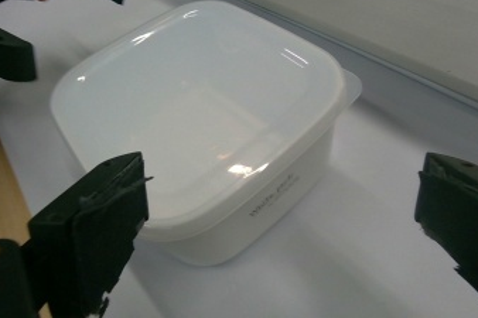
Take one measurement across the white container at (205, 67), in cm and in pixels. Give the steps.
Actual span ≈ 12.8 cm
Opposite edges: (140, 28), (291, 205)
Apparent span = sqrt((291 - 140)^2 + (205 - 28)^2) = 233 px
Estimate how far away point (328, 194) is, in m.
0.170
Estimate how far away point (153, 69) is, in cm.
15.5
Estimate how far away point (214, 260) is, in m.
0.151
